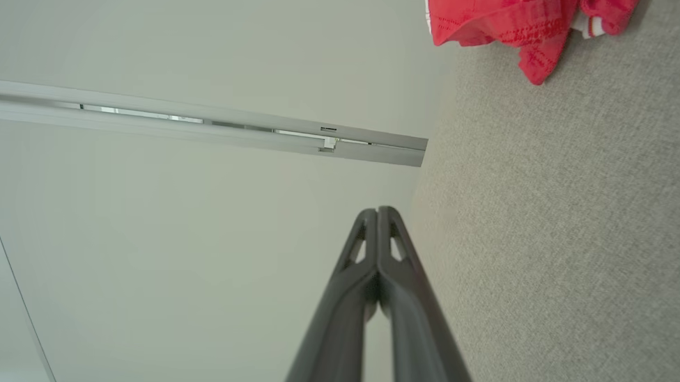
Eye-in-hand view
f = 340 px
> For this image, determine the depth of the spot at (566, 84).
approximately 16.0 cm
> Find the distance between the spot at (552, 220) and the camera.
approximately 16.6 cm
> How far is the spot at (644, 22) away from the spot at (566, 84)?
approximately 4.0 cm
